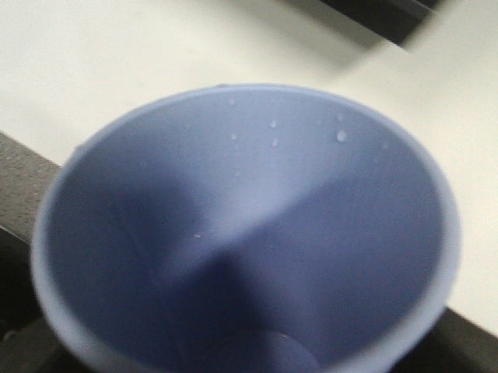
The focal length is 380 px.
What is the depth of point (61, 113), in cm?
40.5
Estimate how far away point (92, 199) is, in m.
0.091
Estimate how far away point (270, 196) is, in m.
0.126
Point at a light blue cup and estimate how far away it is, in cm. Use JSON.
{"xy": [250, 233], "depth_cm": 13.4}
